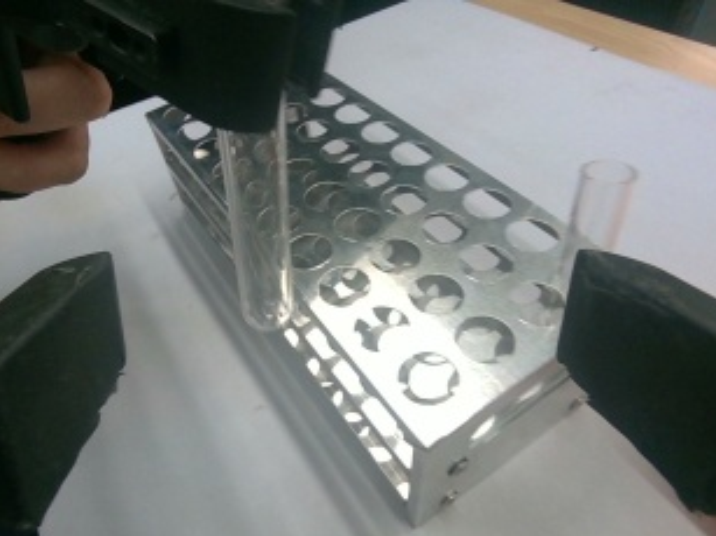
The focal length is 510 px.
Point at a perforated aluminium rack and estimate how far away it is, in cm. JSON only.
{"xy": [423, 329], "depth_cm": 16.7}
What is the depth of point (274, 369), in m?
0.25
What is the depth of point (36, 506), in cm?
6.7
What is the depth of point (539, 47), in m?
0.43
